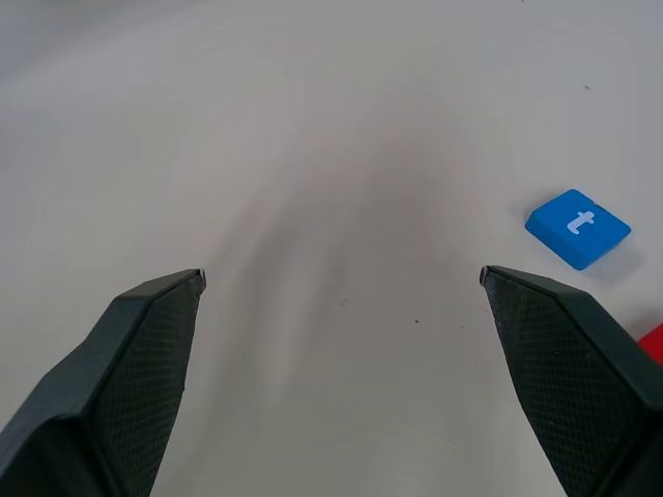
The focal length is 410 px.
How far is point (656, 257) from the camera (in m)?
0.177
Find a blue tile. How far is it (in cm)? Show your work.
Location: (576, 228)
Opposite edges: (546, 203), (607, 251)
Size in pixels = √((607 − 546)² + (251 − 203)²) = 78 px
True size ≈ 3.2 cm
Depth = focal length × true size ÷ size in pixels = 410 × 3.2 ÷ 78 = 16.8 cm
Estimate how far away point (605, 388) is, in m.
0.060
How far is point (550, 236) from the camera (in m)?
0.179
